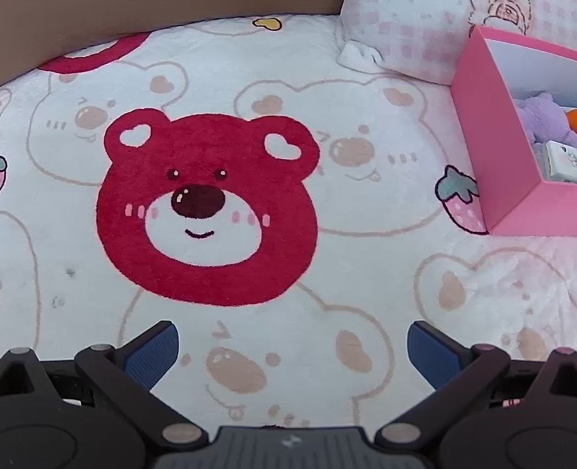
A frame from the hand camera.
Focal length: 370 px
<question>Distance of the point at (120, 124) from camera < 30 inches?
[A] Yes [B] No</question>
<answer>[A] Yes</answer>
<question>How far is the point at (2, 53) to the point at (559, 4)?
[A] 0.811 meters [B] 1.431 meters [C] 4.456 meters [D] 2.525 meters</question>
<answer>[A] 0.811 meters</answer>
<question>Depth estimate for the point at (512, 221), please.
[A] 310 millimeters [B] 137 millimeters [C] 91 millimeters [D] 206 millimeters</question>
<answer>[A] 310 millimeters</answer>
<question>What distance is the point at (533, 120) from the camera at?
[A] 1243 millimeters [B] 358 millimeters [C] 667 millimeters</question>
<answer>[B] 358 millimeters</answer>
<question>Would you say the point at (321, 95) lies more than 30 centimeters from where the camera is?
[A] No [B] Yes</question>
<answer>[B] Yes</answer>
